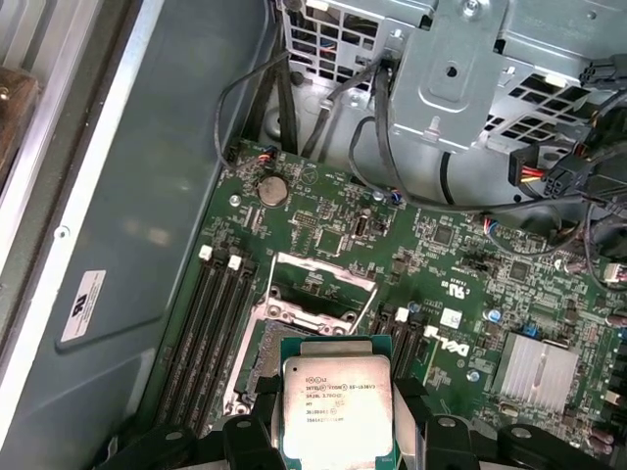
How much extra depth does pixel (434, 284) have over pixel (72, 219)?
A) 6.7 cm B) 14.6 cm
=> B)
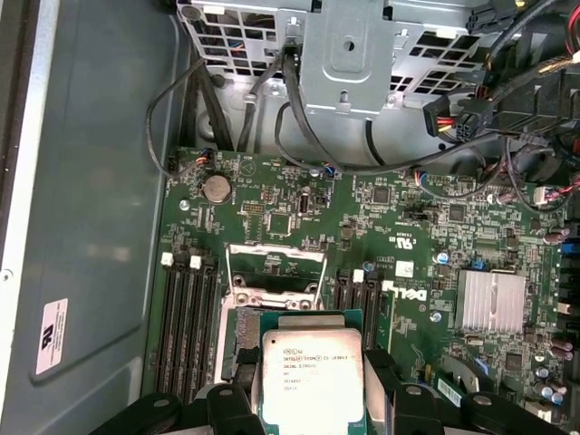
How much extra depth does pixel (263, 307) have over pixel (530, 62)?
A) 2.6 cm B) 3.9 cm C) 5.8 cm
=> C)
